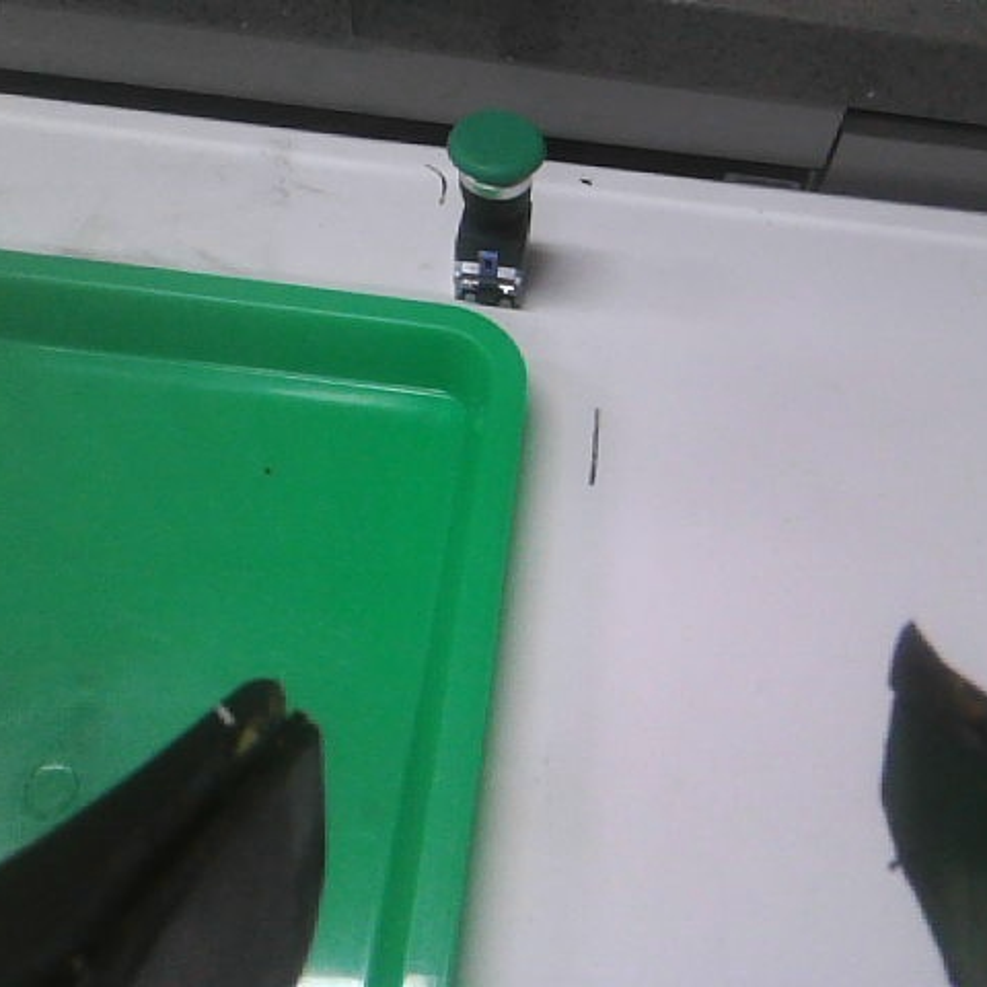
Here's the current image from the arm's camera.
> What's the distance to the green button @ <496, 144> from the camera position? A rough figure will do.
From where the picture was taken, the green button @ <496, 144> is about 39cm away.
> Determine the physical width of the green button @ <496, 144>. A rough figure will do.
Measured across, the green button @ <496, 144> comes to 4cm.
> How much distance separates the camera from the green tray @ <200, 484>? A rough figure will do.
From where the picture was taken, the green tray @ <200, 484> is about 38cm away.
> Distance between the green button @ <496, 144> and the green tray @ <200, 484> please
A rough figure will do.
distance from the green button @ <496, 144> to the green tray @ <200, 484> is roughly 17cm
